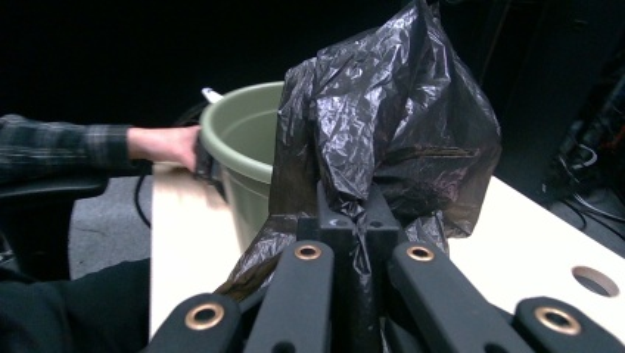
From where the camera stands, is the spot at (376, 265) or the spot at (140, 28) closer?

the spot at (376, 265)

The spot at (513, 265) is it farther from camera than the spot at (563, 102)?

nope

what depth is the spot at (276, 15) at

117.9 cm

